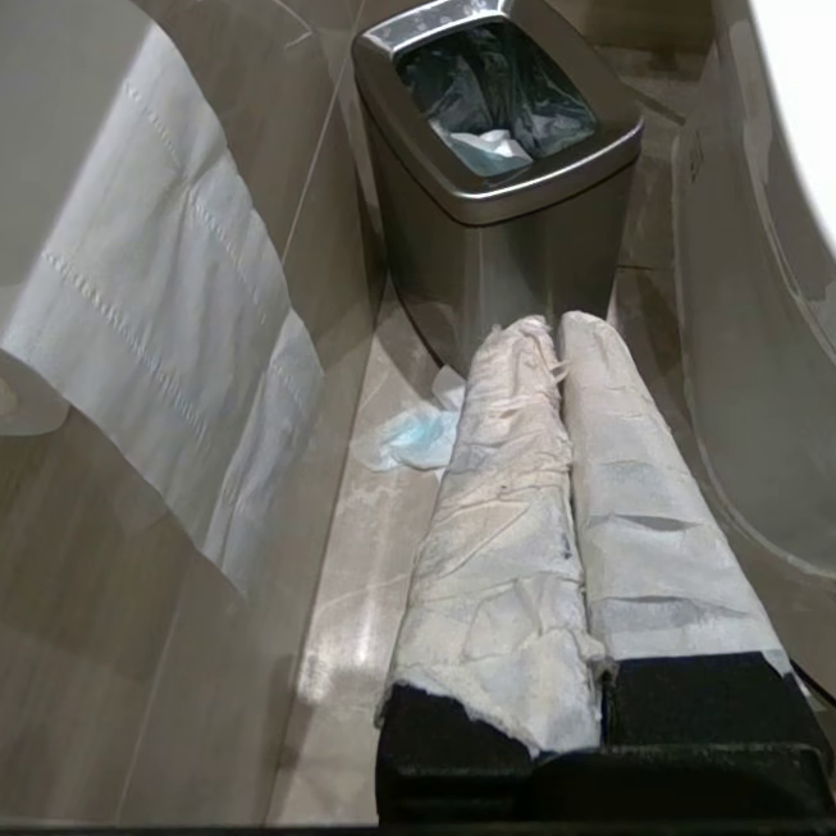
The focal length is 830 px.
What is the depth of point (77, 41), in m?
0.203
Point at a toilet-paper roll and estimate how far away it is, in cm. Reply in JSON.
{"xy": [30, 223], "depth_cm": 18.4}
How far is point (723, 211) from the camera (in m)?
0.754
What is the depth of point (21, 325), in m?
0.177
